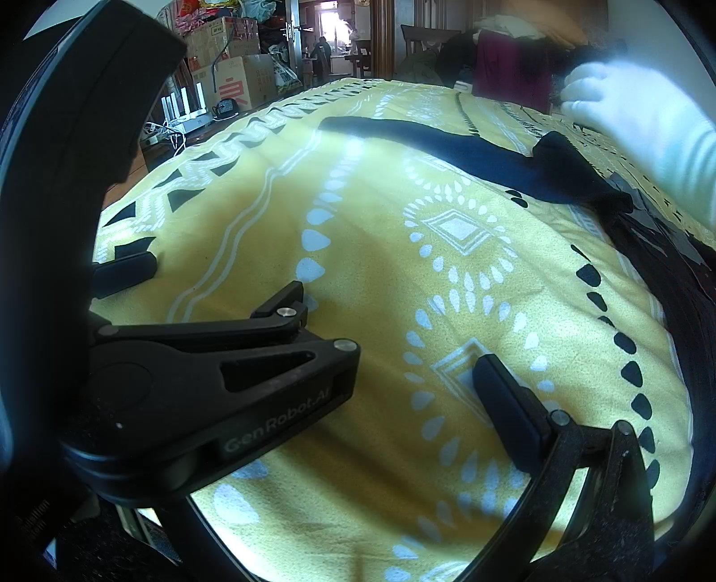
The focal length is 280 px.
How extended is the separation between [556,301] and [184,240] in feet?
0.80

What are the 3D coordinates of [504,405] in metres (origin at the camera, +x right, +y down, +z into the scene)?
(0.054, 0.044, 0.082)

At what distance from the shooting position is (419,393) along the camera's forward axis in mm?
101

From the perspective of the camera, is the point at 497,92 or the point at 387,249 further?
the point at 497,92

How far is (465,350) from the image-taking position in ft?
0.38

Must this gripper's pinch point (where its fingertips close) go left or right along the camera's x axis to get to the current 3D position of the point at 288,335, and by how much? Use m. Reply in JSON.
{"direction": "left", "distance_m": 0.024}

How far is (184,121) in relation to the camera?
1.20 metres

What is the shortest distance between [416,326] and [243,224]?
0.442ft

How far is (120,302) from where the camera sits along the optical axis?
118mm

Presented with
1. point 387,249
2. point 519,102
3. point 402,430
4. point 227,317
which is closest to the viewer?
point 402,430

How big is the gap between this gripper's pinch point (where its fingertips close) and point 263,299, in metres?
0.06

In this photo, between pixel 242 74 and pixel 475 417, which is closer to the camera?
pixel 475 417

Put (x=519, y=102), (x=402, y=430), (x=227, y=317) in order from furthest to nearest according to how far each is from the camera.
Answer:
(x=519, y=102) > (x=227, y=317) > (x=402, y=430)

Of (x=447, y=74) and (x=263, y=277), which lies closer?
(x=263, y=277)

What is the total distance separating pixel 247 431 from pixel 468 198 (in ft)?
0.70

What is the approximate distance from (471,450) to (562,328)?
0.265ft

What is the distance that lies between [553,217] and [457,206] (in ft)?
0.32

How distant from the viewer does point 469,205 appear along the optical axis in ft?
0.63

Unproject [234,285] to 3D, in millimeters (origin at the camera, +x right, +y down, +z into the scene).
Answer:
(-66, 0, 140)

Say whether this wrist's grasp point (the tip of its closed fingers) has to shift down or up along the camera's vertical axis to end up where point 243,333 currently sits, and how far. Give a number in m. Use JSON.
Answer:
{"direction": "up", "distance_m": 0.021}

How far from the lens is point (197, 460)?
4.7cm

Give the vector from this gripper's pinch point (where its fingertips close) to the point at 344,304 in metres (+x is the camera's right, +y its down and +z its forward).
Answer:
(-0.006, -0.027, 0.003)

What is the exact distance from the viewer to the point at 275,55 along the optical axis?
4.696 feet

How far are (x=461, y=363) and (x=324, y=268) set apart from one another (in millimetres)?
85

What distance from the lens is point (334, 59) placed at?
3459 mm

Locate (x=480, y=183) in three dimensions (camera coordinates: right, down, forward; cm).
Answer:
(11.3, -9.1, 21.6)

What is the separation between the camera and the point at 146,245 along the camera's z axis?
0.529ft
